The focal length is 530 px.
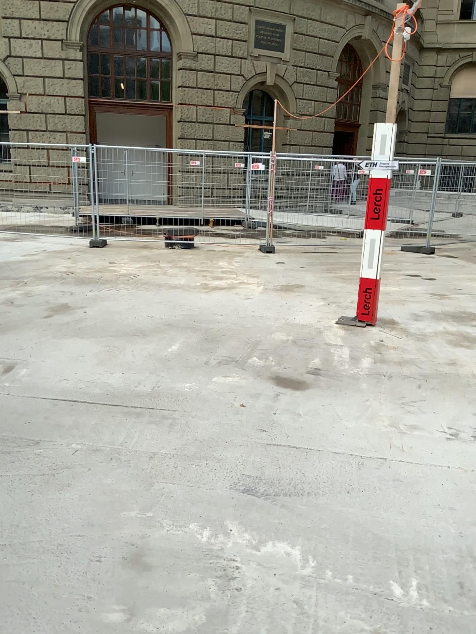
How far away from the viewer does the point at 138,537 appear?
217cm

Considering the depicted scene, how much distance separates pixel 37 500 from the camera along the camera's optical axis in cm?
238

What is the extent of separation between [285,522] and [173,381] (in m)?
1.69

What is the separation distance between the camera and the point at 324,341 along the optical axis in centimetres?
490

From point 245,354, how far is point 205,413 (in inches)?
46.8

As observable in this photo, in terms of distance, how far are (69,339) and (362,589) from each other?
132 inches

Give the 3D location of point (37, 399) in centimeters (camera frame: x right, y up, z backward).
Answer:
(-130, -54, -341)

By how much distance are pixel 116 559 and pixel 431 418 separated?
7.18ft

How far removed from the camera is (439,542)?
2230mm

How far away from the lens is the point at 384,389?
3.86m

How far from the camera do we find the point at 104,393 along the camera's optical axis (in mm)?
3529

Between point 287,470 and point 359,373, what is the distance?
5.34ft

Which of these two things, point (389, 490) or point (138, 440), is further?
point (138, 440)

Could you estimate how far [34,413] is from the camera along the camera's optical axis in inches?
126

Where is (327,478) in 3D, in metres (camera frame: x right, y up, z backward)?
(0.44, -0.82, -2.66)

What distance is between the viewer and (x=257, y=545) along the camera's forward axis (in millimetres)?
2162

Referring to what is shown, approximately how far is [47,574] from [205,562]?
590mm

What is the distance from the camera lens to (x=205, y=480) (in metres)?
2.59

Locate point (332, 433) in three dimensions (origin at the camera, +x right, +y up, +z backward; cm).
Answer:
(55, -70, -313)
